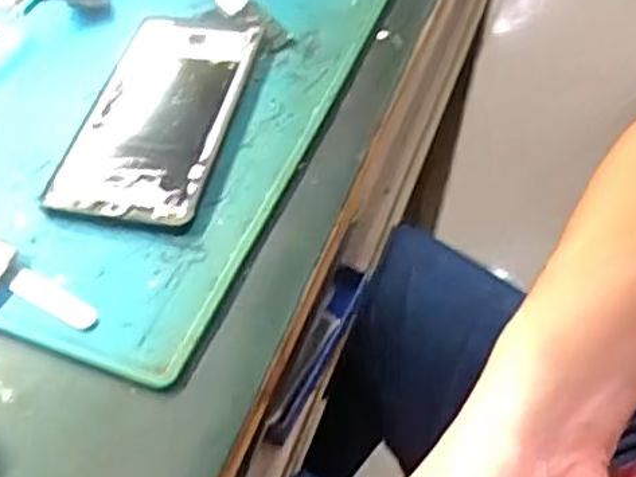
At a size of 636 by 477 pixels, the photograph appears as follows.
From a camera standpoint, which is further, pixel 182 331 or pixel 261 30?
pixel 261 30

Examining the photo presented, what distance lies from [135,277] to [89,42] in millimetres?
195

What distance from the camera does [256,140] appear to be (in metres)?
0.387

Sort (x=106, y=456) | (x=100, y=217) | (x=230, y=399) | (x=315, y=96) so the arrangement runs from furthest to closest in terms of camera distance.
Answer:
(x=315, y=96)
(x=100, y=217)
(x=230, y=399)
(x=106, y=456)

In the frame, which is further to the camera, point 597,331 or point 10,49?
point 10,49

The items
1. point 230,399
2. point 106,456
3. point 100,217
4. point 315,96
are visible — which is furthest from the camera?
point 315,96

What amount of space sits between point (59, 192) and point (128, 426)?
0.426ft

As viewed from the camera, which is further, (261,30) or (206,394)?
(261,30)

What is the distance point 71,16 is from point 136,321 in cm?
24.3

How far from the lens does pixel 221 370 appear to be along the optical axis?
30.5 centimetres

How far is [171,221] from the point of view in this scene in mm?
345

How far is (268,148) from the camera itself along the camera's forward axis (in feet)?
1.261

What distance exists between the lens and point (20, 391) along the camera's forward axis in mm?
288

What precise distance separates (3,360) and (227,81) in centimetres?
19.0

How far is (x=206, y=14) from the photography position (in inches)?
18.49

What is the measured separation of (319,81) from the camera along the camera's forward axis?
0.422m

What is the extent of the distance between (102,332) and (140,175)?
8.9cm

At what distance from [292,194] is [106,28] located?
19.1 cm

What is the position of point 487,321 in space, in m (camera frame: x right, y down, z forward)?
(0.141, 0.072, 0.675)

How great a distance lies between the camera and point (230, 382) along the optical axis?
0.999 feet

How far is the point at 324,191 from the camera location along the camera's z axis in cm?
37.1

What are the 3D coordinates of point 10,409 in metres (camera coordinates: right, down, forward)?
(-0.120, 0.067, 0.282)

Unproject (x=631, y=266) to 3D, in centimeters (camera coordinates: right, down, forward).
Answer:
(12.5, 1.2, 33.1)
